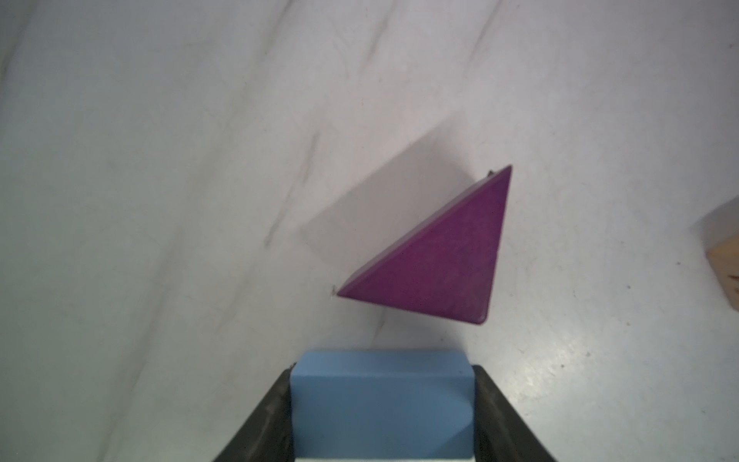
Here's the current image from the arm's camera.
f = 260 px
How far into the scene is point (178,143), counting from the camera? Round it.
~0.09 m.
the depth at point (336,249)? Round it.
~0.09 m.
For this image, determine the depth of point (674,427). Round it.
~0.09 m.
